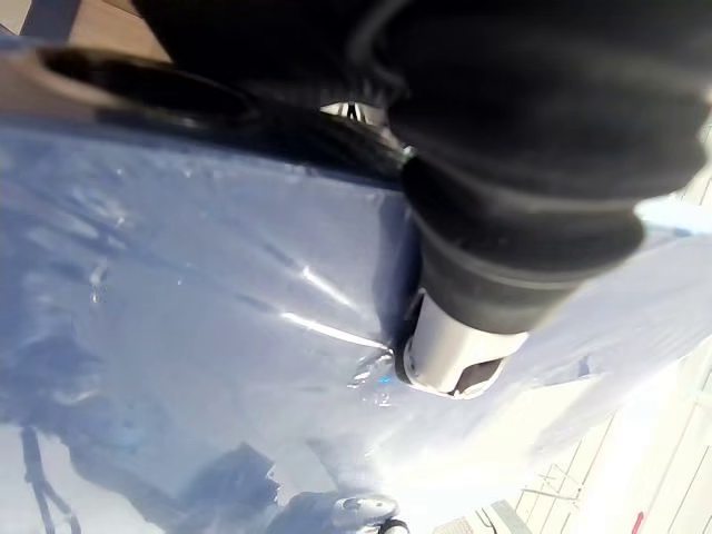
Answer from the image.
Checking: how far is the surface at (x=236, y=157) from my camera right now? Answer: 0.061m
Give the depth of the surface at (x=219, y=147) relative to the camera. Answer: 0.060m
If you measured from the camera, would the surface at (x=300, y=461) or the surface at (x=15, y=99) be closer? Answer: the surface at (x=15, y=99)
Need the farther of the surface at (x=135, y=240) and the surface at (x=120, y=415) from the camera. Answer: the surface at (x=120, y=415)
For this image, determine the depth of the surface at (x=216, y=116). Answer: 0.069m
